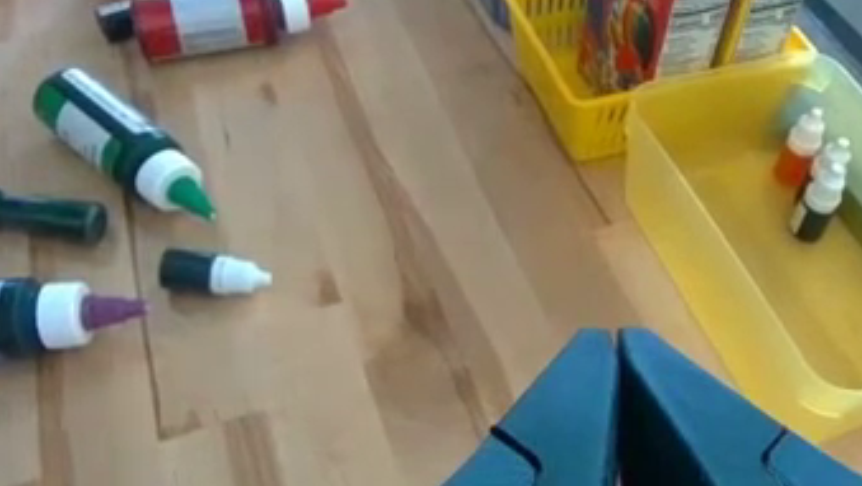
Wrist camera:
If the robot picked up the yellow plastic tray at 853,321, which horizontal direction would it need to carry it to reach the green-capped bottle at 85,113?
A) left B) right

A)

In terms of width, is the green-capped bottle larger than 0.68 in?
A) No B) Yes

B)

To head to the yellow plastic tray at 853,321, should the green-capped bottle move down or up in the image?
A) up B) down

B)

